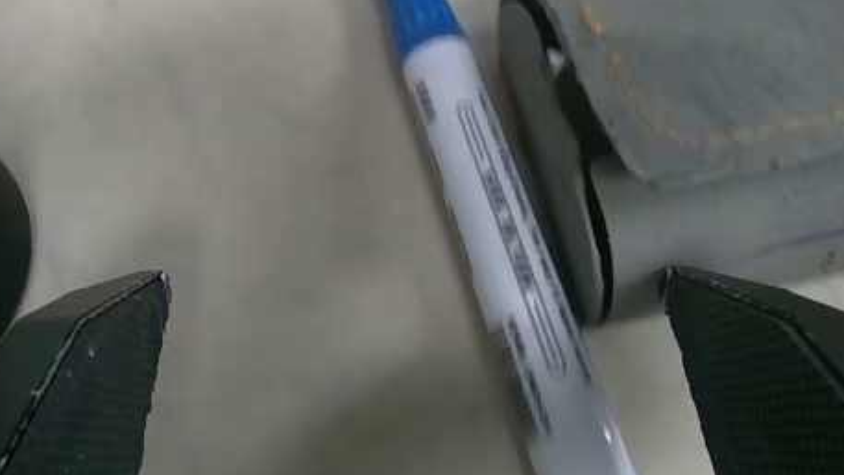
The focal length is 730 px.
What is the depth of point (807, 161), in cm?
10.0
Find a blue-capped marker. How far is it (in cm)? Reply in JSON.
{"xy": [516, 302], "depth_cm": 11.3}
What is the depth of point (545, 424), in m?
0.107
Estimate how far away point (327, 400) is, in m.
0.120
